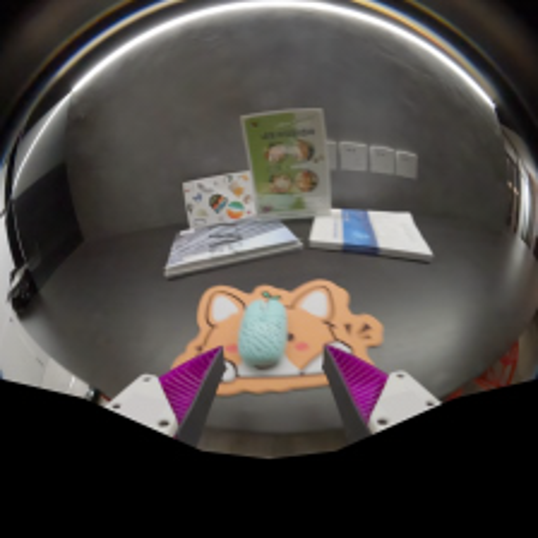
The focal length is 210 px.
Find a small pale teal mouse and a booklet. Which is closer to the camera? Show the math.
Small pale teal mouse: at (265, 325), depth ≈ 24.1 cm
Booklet: at (287, 150), depth ≈ 48.1 cm
Compare the depths: 24.1 < 48.1
Closer to the camera: small pale teal mouse
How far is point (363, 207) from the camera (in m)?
0.626
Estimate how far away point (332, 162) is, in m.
0.551
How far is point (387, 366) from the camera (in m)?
0.210
